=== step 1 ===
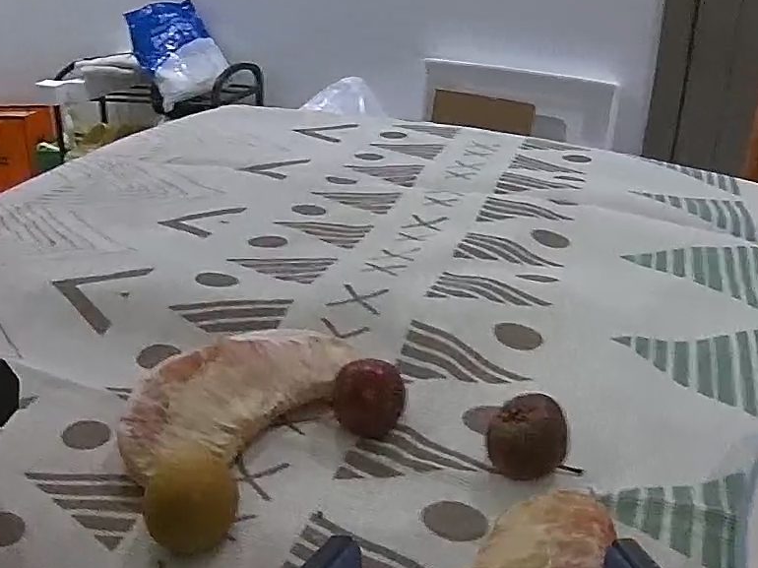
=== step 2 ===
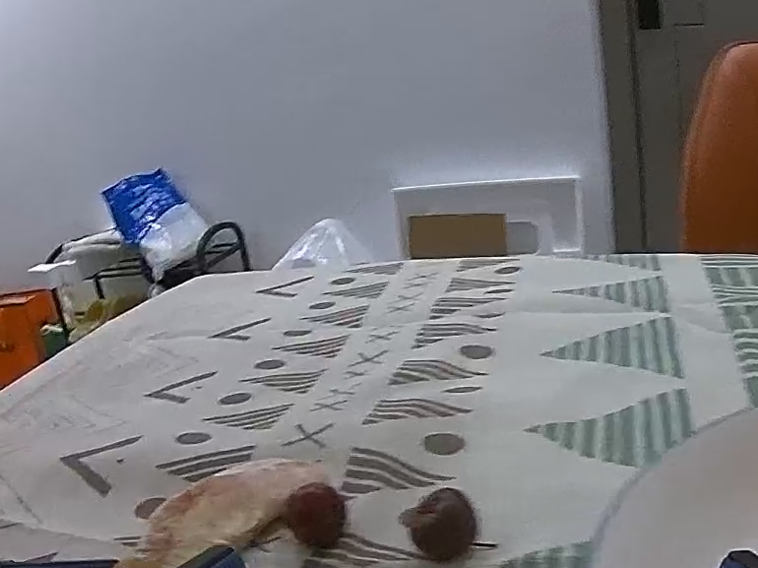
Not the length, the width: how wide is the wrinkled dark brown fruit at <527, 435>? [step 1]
24 mm

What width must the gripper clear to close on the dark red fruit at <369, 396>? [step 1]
23 mm

